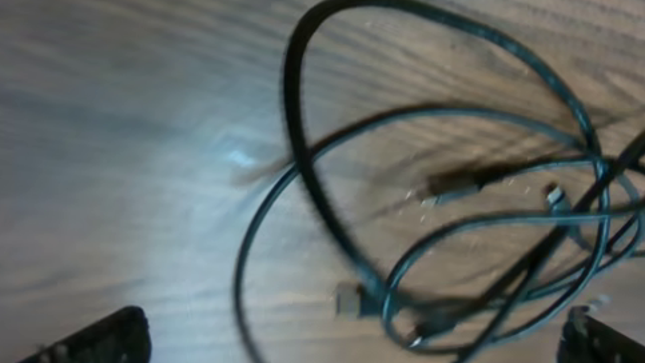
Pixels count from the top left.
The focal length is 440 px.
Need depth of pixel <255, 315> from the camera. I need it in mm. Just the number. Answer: 254
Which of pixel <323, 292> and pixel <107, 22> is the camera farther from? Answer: pixel <323, 292>
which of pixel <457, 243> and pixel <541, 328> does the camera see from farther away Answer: pixel <541, 328>
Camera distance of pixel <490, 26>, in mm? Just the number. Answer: 158
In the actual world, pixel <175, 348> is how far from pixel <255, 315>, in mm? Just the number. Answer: 55
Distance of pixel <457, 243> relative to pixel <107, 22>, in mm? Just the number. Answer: 192
